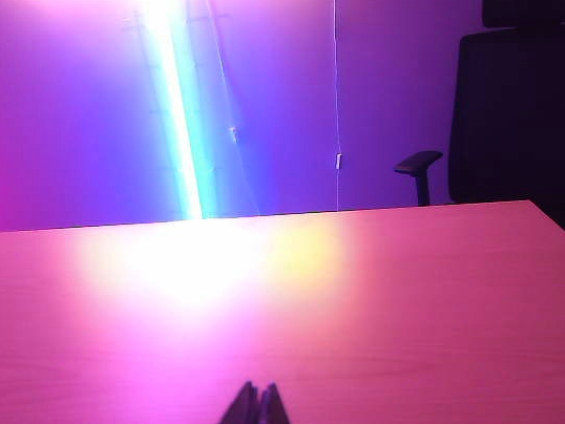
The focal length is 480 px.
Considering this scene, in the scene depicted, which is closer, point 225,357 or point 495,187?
point 225,357

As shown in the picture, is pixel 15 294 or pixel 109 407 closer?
pixel 109 407

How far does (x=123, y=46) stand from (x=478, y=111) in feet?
4.30

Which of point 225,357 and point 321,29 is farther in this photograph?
point 321,29

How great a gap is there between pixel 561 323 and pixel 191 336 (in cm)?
33.8

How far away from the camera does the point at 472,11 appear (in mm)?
1652

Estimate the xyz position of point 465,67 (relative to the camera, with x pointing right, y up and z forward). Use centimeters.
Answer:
(58.5, 46.1, 150.9)

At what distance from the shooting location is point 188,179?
2.00 m

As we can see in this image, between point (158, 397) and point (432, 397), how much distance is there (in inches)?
8.41

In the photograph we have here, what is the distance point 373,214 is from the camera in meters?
0.72

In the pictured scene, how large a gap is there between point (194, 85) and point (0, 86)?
787 millimetres

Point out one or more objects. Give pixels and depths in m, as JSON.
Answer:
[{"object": "dark office chair", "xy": [537, 104], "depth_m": 1.404}]

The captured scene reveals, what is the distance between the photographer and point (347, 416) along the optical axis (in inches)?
13.45

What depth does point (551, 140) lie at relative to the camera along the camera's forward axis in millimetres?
1400

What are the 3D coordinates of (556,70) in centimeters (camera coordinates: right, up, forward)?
(79.3, 41.0, 136.0)

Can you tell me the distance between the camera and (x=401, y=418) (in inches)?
13.11

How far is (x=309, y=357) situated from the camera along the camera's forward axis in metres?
0.41

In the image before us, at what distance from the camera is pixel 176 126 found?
193.2 cm
